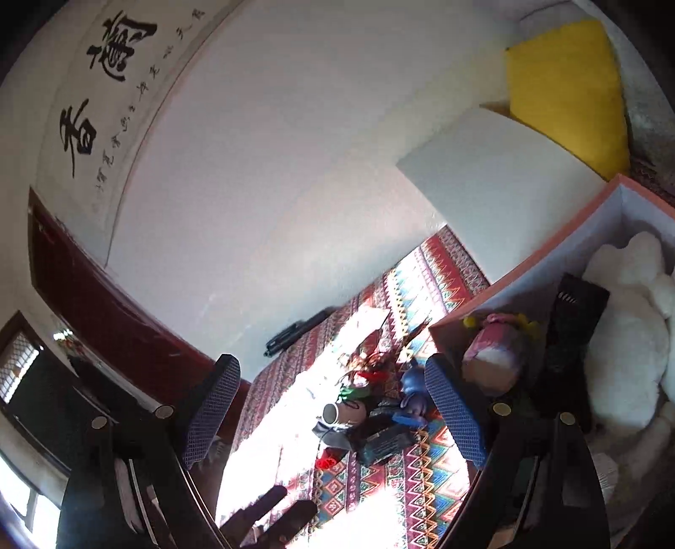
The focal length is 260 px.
Which sits further from the lens, the point at (341, 88) or the point at (170, 340)? Reply in plain English.
Answer: The point at (170, 340) is more distant.
How long would a straight line from the point at (341, 88) to the point at (386, 455) be? Reply in plain English.
Answer: 76.6cm
What's farther from the viewpoint: the point at (386, 455) or the point at (389, 310)? Reply in plain English.
Answer: It would be the point at (389, 310).
Would you say the point at (484, 284) is behind the point at (430, 144), depth-wise, from the camera's view? Reply YES or NO.
Answer: NO
Need depth of the point at (344, 338) from the camera. Reply in plain English.
Answer: It's roughly 64.6cm from the lens.
